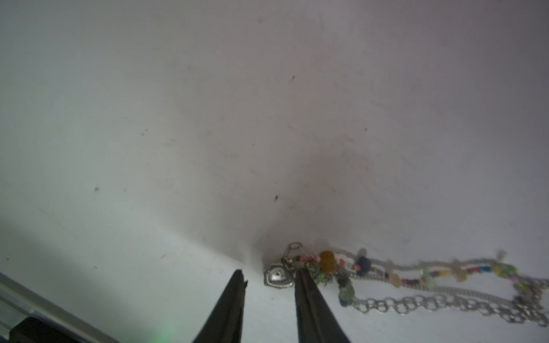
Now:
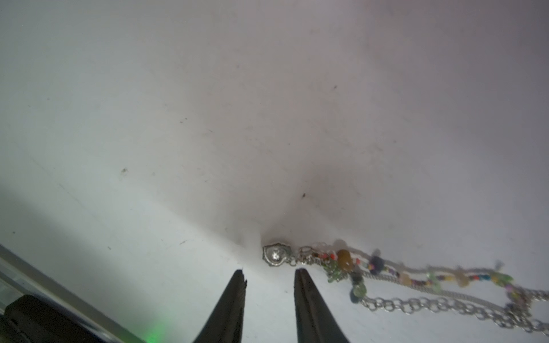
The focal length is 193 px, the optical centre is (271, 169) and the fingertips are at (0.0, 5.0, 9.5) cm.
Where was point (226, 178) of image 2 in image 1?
[195, 187]
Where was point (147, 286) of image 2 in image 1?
[136, 302]
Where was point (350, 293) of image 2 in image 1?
[339, 296]
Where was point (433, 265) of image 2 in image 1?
[426, 261]
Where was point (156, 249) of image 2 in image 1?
[140, 265]
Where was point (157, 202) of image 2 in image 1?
[132, 218]
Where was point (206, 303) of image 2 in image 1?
[195, 315]
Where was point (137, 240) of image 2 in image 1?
[120, 257]
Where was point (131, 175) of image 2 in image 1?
[103, 193]
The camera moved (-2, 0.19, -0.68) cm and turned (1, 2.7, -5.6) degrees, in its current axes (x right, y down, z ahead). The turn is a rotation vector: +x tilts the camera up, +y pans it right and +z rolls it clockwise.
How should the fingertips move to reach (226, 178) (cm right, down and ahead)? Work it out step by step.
Match in image 1: (195, 187)
Lens distortion: small
Corrected for the turn = (195, 187) rotated by (-1, -2.7, 5.6) degrees = (183, 183)
Shift in x = 183 − 226 = -43 px
Pixels from centre = 183 − 271 = -88 px
Depth = (focal length × move right − pixels from centre × move ahead) / shift = (193 × (-2) − (-88) × (-0.68)) / (-43) = (-386 − 59.84) / (-43) = -445.84 / (-43) = 10.4 cm
Right of the camera = (x − centre x) × depth / focal length = (226 − 271) × 10.4 / 193 = -2.4 cm
Down from the camera = (y − centre y) × depth / focal length = (178 − 169) × 10.4 / 193 = 0.5 cm
From the fingertips = (right, down, depth) − fingertips = (-2.4, 0.5, 10.4) − (0.0, 5.0, 9.5) = (-2.4, -4.5, 0.9) cm
If I closed now, would that point be between the fingertips? no
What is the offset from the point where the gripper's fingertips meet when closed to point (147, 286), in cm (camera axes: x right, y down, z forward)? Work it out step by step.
Match in image 1: (136, 302)
Lens distortion: small
Corrected for the turn = (136, 302) rotated by (-1, -2.7, 5.6) degrees = (107, 297)
Shift in x = 107 − 147 = -40 px
Pixels from centre = 107 − 271 = -164 px
Depth = (focal length × move right − pixels from centre × move ahead) / shift = (193 × (-2) − (-164) × (-0.68)) / (-40) = (-386 − 111.52) / (-40) = -497.52 / (-40) = 12.4 cm
Right of the camera ≈ -8.0 cm
Down from the camera ≈ 7.1 cm
From the fingertips = (right, down, depth) − fingertips = (-8.0, 7.1, 12.4) − (0.0, 5.0, 9.5) = (-8.0, 2.1, 2.9) cm
If I closed now, would that point be between the fingertips? no
